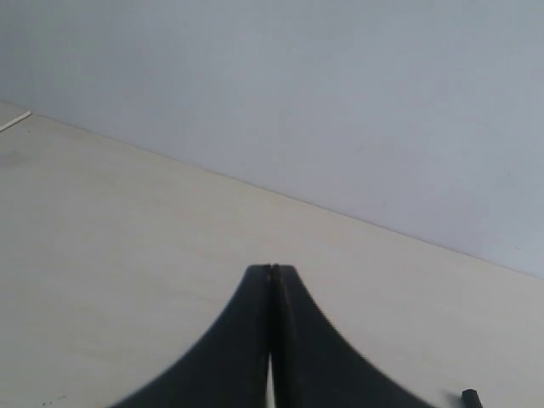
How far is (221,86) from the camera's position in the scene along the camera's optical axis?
2.043ft

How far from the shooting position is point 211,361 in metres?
0.071

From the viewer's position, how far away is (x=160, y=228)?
21.08 inches

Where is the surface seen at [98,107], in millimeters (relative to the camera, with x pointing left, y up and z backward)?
(270, 122, -661)

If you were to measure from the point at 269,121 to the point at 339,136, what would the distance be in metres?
0.110

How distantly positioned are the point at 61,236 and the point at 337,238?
1.243 ft

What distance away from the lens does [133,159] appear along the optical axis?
0.655 m

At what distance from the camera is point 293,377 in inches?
2.61

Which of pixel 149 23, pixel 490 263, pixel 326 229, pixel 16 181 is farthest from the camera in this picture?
pixel 490 263

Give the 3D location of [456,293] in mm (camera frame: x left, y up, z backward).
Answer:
(-272, -159, -618)

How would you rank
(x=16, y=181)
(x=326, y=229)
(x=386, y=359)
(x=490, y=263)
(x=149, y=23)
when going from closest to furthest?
(x=386, y=359), (x=16, y=181), (x=149, y=23), (x=326, y=229), (x=490, y=263)

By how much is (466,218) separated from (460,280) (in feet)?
0.360

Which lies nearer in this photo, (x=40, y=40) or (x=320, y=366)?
(x=320, y=366)

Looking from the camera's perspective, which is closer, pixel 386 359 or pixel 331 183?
pixel 386 359

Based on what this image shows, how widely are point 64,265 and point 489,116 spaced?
1.926ft

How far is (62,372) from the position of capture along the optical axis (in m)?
0.344

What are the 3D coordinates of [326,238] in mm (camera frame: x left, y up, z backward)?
(-86, -81, -635)

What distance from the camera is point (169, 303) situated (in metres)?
0.437

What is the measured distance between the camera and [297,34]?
1.885 ft

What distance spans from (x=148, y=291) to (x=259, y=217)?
0.226 metres

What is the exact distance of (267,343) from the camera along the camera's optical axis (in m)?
0.087

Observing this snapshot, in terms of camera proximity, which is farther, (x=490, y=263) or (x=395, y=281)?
(x=490, y=263)

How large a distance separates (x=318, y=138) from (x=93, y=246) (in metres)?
0.357
